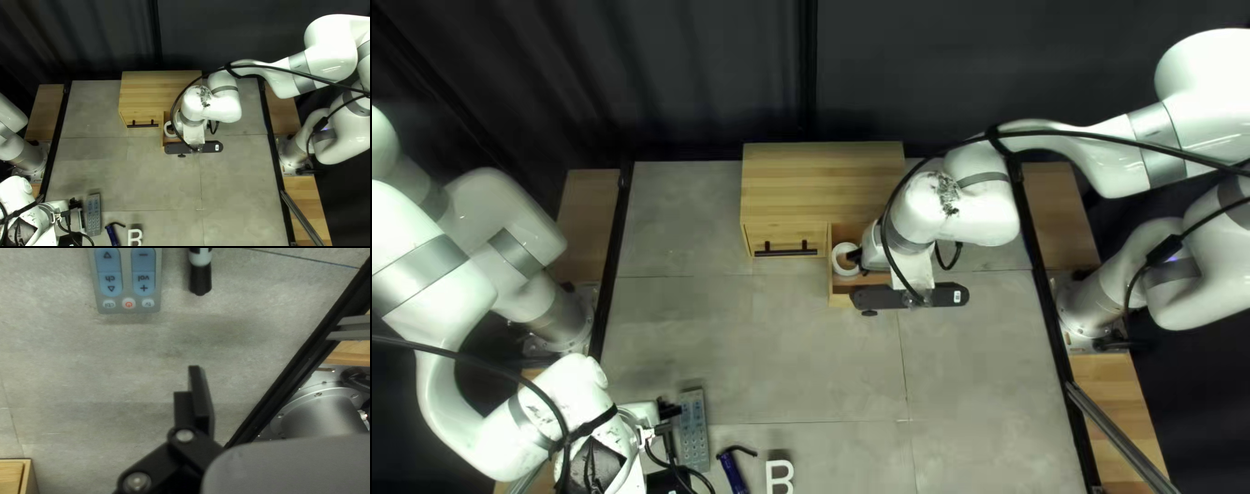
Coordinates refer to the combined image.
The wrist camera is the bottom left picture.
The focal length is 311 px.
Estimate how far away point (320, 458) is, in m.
0.076
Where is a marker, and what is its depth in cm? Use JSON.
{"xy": [200, 251], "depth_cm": 20.7}
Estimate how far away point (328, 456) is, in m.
0.077
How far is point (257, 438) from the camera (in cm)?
44.6
